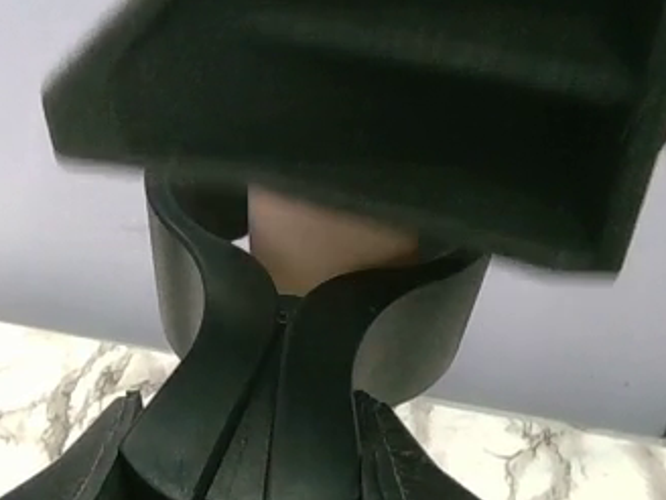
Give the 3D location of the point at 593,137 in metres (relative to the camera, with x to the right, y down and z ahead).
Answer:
(0.030, -0.013, 0.095)

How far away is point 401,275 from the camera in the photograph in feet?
0.461

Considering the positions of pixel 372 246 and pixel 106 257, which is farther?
pixel 106 257

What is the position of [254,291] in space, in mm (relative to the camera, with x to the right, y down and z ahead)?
(-14, 7, 138)

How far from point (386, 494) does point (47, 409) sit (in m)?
0.457

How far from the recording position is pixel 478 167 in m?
0.104

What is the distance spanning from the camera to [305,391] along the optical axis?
121mm

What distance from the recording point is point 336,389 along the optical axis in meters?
0.122

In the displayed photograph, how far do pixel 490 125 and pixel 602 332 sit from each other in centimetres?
48.8

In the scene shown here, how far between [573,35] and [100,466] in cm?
7.9

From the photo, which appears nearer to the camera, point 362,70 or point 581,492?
point 362,70

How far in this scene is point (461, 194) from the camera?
0.104 meters

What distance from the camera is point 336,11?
10.0cm

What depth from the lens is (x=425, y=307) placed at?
0.141 m

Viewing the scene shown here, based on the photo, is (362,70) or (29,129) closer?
(362,70)

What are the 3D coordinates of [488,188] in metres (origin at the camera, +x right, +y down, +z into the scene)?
(0.020, -0.008, 0.103)

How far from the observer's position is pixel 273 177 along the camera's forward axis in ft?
0.370

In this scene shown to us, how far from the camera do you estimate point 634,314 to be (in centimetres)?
54.1

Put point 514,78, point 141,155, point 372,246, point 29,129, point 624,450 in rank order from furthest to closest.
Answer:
point 624,450
point 29,129
point 372,246
point 141,155
point 514,78

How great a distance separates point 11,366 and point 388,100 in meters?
0.491

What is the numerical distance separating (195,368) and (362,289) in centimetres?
3.2

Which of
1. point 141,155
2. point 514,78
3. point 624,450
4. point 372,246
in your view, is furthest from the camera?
point 624,450

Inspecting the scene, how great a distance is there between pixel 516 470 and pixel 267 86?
1.514 feet
